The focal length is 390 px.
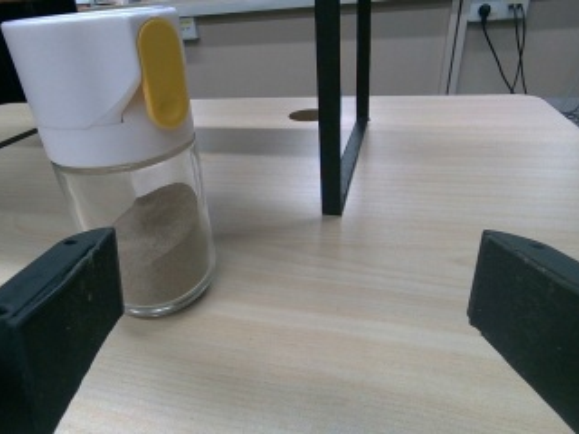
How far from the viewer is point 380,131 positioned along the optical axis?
0.468 m

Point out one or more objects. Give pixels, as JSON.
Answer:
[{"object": "glass shaker jar", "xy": [118, 163]}]

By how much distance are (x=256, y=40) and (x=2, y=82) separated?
0.850 metres

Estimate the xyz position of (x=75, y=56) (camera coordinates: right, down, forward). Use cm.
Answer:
(-8.3, -6.2, 14.5)

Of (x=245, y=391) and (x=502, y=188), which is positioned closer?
(x=245, y=391)

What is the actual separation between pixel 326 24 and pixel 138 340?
205mm

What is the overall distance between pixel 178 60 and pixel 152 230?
0.080 metres

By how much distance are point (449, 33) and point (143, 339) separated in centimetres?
142.8

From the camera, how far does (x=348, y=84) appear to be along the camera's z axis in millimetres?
1437

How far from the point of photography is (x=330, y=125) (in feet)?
0.882

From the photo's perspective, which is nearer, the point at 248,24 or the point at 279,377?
the point at 279,377

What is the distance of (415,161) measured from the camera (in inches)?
15.28

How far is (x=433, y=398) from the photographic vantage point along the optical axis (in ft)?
0.552

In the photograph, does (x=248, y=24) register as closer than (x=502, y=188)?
No

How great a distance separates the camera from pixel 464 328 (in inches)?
7.95

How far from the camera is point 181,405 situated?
16.5cm

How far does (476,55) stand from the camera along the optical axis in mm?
1354

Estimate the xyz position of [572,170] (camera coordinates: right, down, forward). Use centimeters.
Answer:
(24.1, -4.0, 35.7)
